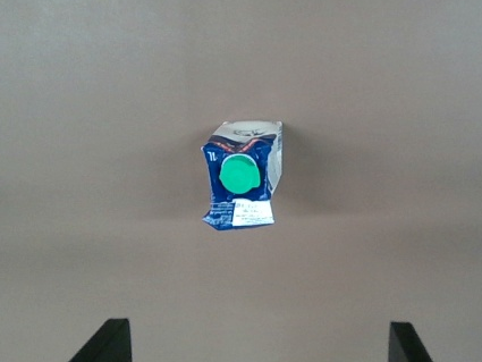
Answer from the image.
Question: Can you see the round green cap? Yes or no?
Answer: yes

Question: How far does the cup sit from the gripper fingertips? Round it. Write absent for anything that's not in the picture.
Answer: absent

